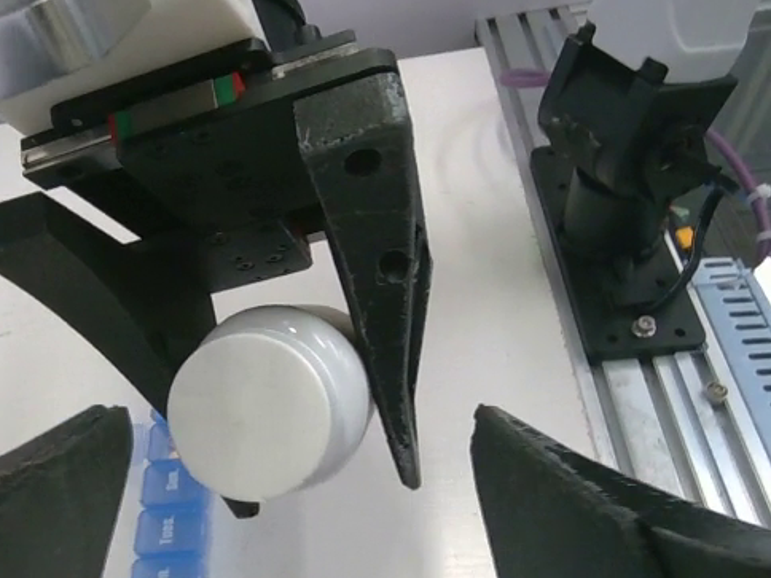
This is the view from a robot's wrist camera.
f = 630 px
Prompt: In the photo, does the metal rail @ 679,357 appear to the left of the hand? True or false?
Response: false

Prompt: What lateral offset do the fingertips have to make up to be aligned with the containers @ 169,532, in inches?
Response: About 2.9 inches left, I think.

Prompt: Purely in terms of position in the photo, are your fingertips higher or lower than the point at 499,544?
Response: The fingertips are higher in the photo.

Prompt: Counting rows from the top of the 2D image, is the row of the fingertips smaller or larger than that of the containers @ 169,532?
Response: The row number is smaller for the fingertips.

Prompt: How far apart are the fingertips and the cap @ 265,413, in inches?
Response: Approximately 0.4 inches.

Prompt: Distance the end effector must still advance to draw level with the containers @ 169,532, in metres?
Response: About 0.061 metres.

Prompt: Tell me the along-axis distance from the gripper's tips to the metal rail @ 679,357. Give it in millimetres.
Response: 160 millimetres.

